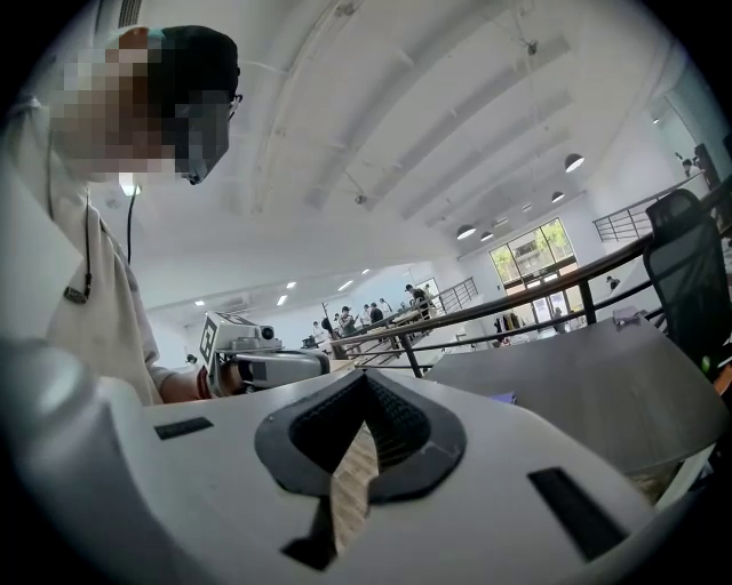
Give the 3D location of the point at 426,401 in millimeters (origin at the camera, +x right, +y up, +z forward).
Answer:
(28, -54, 72)

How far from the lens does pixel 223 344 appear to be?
0.595 ft

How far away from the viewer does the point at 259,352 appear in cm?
19.6

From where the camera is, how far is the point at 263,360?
0.576 ft

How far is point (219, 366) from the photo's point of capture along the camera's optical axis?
0.173 m

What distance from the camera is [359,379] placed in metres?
0.101

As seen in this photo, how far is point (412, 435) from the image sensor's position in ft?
0.222

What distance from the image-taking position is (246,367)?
6.94 inches

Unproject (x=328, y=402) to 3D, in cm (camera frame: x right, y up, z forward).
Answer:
(-1.9, -5.8, 7.8)

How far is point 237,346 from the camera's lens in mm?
187

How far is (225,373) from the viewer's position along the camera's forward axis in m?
0.177

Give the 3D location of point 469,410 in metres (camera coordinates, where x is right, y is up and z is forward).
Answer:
(0.045, -0.054, 0.060)

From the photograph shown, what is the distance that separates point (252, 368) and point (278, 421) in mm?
157
